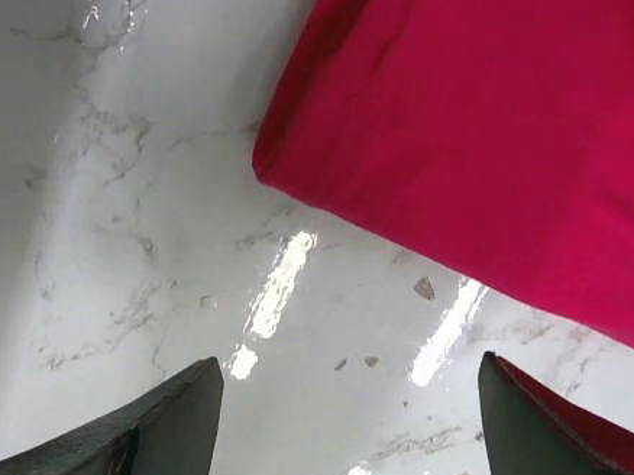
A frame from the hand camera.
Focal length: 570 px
How far is the red cloth seen at (572, 126) from where the picture was taken? Answer in a sentence.
The camera sees the red cloth seen at (572, 126) at a depth of 18.3 cm.
Which way is the red cloth seen at (572, 126), left or right of the gripper jaws? Answer in a sentence.
To reach the red cloth seen at (572, 126), the hand has to go right.
